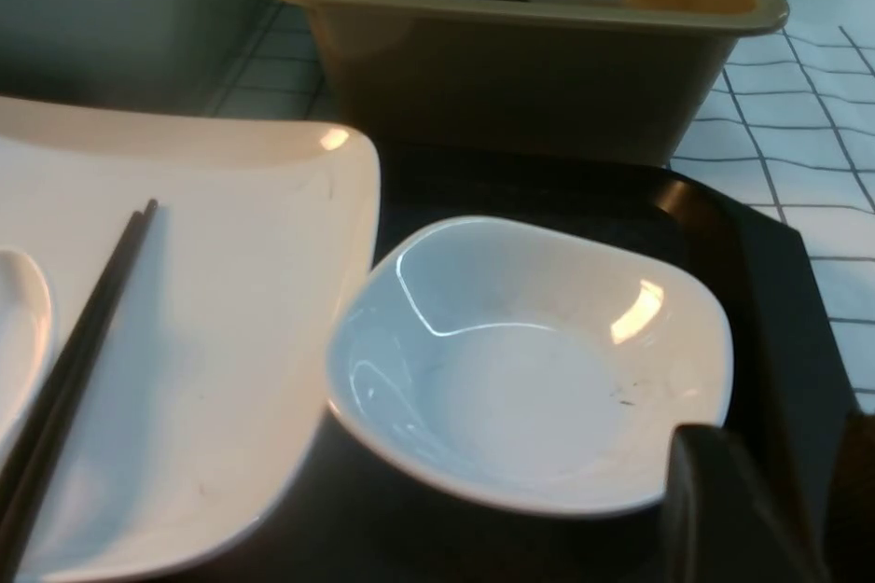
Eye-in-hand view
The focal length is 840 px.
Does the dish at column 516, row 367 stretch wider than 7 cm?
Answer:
yes
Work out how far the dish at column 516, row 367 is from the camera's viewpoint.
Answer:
about 31.3 cm
